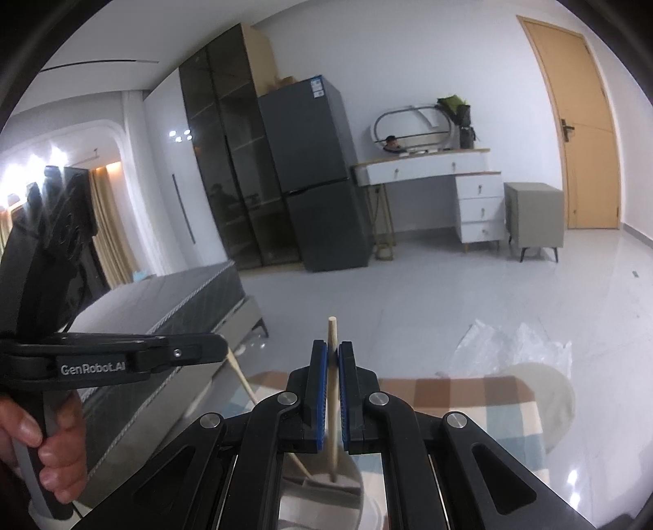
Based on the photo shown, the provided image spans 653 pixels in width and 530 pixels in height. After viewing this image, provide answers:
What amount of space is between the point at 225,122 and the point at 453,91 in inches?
72.75

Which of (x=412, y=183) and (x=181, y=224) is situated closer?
(x=412, y=183)

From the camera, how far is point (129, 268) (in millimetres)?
2858

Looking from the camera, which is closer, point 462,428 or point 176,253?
point 462,428

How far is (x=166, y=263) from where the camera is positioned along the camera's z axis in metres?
2.243

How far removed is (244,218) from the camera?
6.515 ft

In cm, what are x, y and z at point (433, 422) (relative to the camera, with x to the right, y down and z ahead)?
(3.2, 4.5, 6.8)

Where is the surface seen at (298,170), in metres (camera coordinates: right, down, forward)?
(-0.232, -0.760, 1.559)

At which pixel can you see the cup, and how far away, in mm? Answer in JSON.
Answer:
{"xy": [326, 495], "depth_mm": 159}

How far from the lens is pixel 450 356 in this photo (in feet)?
2.858

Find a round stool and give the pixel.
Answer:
[547,391]

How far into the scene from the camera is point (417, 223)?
2.063m

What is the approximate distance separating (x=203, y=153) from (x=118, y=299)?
4.586ft

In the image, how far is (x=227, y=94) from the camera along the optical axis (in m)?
1.472

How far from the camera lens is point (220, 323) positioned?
3.273 feet

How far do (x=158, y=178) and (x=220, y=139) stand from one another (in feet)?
3.280

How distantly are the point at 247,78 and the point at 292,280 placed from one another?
1681 millimetres

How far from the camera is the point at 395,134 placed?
5.525 ft

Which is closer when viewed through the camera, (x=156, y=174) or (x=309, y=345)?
(x=309, y=345)
